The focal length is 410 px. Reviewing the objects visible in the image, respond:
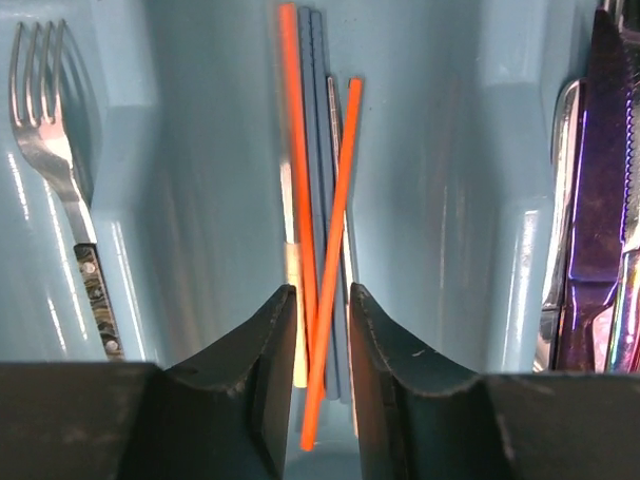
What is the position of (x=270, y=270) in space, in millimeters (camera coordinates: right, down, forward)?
(-24, 15, 203)

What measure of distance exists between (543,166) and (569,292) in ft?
0.31

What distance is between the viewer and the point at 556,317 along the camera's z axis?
0.611ft

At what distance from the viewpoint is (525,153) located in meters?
0.12

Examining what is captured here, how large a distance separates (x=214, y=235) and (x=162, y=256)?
0.04 metres

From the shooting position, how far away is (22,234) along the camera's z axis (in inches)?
8.16

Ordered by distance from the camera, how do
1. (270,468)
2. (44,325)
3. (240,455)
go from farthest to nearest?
(44,325), (270,468), (240,455)

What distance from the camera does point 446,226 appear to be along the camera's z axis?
0.595 ft

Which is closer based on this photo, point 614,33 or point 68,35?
point 614,33

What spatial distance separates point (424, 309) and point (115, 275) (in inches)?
5.39

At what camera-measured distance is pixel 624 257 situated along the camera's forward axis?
174mm

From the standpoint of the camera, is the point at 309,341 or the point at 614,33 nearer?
the point at 614,33

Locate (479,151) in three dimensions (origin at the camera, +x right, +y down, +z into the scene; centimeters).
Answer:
(5.0, -2.8, 12.9)

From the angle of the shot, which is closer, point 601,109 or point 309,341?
point 601,109

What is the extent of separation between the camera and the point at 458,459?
4.0cm

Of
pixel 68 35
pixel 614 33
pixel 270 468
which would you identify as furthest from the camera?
pixel 68 35

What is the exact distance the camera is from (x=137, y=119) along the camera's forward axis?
13.5cm

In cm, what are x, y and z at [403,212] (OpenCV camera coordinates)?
(3.7, -1.2, 18.6)

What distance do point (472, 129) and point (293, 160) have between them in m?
0.08

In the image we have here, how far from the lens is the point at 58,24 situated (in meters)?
0.17

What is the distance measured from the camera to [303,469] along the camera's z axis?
241 mm

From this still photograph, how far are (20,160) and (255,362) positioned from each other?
186mm
